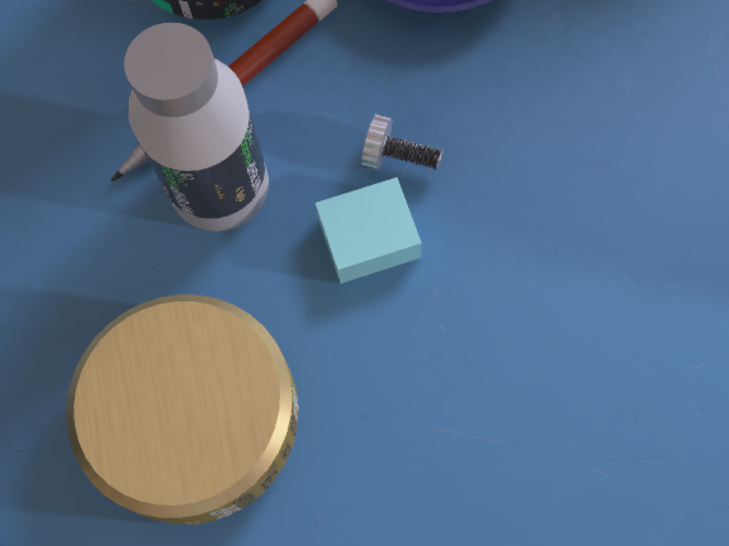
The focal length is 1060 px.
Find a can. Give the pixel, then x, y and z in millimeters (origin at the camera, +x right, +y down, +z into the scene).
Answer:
(183, 409), at (-67, 51, 396)

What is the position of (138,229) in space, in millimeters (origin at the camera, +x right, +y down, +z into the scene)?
(-97, -19, 457)

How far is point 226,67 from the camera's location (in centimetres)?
39.1

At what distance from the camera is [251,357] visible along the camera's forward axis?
402 millimetres

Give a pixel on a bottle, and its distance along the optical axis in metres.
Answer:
[195,127], 0.375 metres

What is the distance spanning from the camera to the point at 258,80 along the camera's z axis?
1.570ft

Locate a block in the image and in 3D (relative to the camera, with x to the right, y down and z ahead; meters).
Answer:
(369, 229), at (0.002, -0.018, 0.434)

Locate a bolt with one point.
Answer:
(394, 147)

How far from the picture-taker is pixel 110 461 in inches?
15.40

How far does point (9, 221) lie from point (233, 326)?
0.125 meters

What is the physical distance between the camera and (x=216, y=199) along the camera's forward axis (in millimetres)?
423

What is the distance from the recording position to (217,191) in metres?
0.417

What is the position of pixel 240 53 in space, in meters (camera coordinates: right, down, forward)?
(-0.057, -0.101, 0.483)

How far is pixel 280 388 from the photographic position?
39.8cm

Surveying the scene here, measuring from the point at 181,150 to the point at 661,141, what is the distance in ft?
0.701

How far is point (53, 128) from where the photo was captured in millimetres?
474
